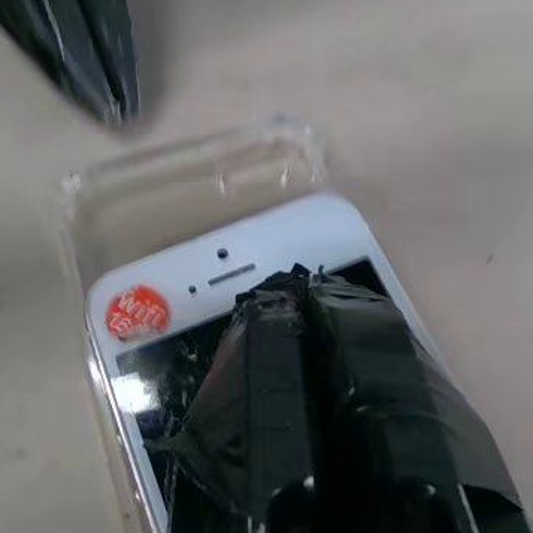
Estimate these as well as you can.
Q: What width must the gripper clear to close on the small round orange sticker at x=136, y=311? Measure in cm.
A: Just about 1.2 cm.
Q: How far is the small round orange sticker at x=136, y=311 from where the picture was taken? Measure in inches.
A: I'd say 4.5 in.
